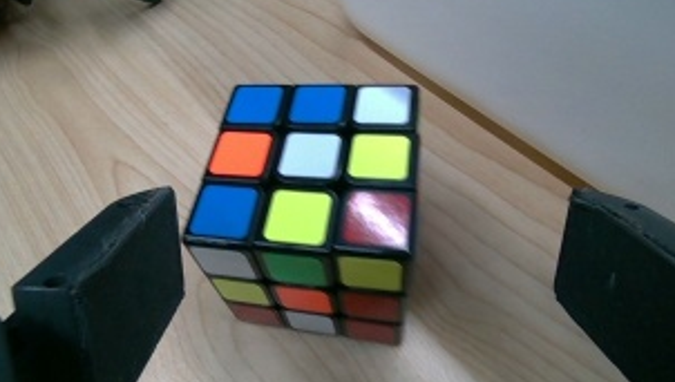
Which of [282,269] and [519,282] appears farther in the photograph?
[519,282]

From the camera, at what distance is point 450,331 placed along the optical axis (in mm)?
154

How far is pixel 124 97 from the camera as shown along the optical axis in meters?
0.237

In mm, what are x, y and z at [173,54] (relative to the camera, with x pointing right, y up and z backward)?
(-86, 71, -253)

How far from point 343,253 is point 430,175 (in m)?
0.089

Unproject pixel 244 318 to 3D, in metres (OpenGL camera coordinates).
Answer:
(-0.030, -0.042, -0.157)

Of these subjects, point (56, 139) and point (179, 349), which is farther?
point (56, 139)

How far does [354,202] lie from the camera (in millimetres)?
118

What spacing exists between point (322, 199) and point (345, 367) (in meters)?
0.062

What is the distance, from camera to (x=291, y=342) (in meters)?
0.157

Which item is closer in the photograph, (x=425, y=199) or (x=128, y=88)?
(x=425, y=199)

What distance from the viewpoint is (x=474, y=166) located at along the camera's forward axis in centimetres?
19.1

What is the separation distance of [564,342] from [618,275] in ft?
0.254

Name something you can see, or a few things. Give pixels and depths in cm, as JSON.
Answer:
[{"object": "puzzle cube", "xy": [309, 208], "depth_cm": 11.9}, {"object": "white bin", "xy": [571, 54], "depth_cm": 13.8}]

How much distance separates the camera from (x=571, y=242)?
9.4cm

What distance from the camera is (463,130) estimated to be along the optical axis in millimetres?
203

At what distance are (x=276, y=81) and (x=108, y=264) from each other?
17.4cm

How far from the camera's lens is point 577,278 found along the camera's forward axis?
0.092 m
